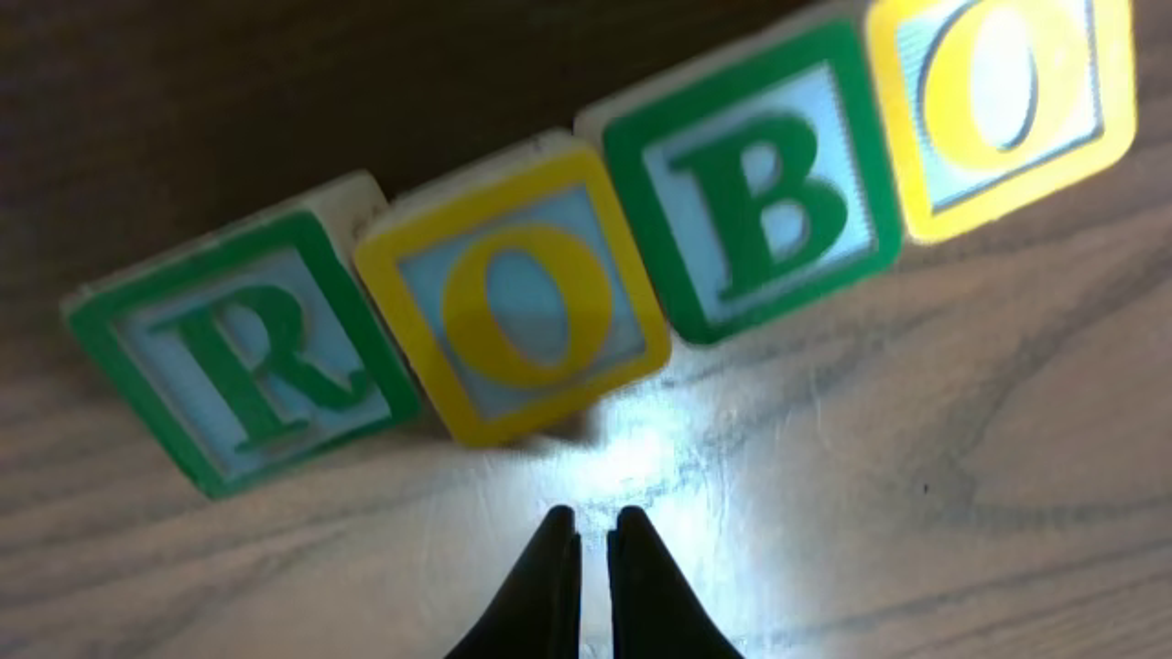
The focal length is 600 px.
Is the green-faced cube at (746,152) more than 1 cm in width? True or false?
true

